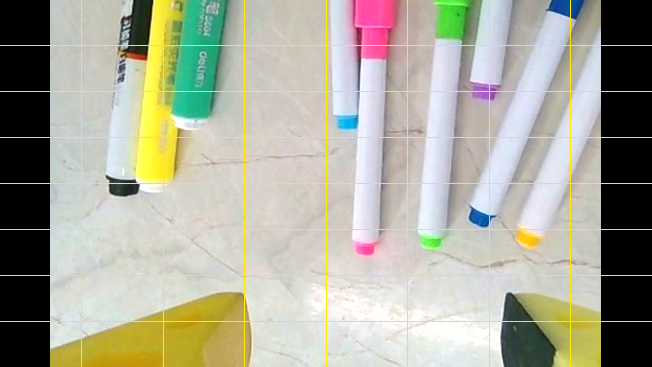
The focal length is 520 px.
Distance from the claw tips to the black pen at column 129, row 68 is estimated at 0.176 m.
